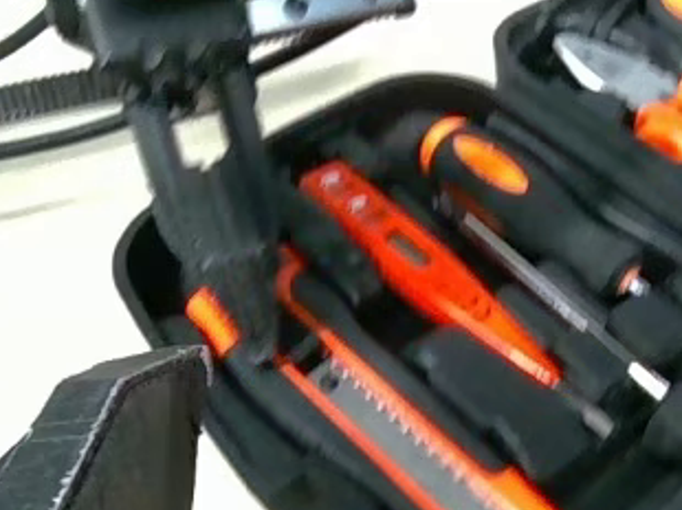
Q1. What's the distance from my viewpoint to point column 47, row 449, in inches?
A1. 2.7 in.

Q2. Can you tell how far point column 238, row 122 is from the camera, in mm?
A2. Roughly 212 mm from the viewpoint.

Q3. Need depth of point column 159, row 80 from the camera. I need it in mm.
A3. I'd say 194 mm.

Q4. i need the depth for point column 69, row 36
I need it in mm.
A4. Estimated at 193 mm.

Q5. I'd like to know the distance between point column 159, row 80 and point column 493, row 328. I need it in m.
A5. Straight line: 0.105 m.

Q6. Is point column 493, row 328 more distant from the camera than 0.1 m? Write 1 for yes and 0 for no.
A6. 1

